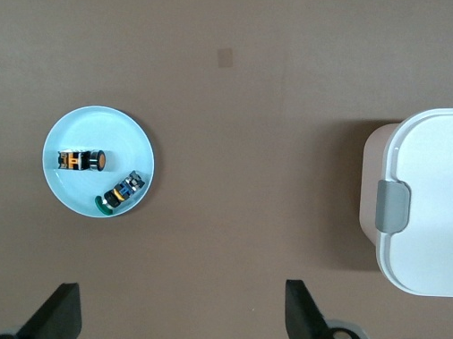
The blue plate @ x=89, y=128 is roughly 18.5cm across.
